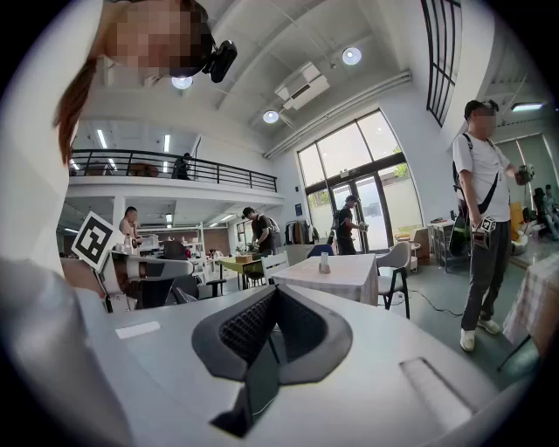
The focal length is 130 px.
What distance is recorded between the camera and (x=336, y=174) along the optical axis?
4.22 metres

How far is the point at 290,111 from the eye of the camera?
166.74 inches

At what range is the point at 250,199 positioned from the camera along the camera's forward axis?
14.440ft

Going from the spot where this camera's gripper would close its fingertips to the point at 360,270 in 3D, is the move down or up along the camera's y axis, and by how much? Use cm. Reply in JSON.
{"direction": "down", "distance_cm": 27.6}

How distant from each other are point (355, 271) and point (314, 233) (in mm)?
3465

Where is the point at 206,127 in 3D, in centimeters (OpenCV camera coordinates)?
(-264.5, -341.5, 389.0)

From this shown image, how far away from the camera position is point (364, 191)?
142.61 inches

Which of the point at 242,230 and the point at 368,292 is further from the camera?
the point at 242,230

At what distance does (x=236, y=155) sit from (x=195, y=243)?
3.51 meters

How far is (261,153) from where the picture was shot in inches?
218.08

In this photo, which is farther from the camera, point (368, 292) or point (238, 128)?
point (238, 128)

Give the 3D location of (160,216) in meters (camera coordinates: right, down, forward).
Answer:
(-4.232, -0.175, 3.783)

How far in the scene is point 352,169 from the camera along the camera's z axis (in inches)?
148.19

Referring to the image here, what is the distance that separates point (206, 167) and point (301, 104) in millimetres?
3710

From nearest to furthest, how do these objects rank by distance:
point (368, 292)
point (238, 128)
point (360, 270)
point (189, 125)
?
point (368, 292), point (360, 270), point (189, 125), point (238, 128)

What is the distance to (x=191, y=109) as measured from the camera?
340.2 centimetres

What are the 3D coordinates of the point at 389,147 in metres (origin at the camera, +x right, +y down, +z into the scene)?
(3.262, -2.189, 2.924)

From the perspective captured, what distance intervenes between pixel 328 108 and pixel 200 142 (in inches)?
179.40

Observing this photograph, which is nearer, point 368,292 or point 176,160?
point 368,292

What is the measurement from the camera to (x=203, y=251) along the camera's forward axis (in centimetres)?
325.2

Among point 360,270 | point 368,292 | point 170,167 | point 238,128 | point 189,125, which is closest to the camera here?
point 368,292

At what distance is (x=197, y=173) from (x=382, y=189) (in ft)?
18.36

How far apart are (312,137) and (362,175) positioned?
234.7cm

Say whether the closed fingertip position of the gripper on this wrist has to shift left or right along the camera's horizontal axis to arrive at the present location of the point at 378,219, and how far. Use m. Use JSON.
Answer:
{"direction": "right", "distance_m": 2.956}

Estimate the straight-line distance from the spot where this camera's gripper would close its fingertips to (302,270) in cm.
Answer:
104.2

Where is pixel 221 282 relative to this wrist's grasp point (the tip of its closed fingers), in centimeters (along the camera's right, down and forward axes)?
(-65.4, 65.6, 126.5)

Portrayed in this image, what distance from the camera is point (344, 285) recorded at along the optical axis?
2.024 feet
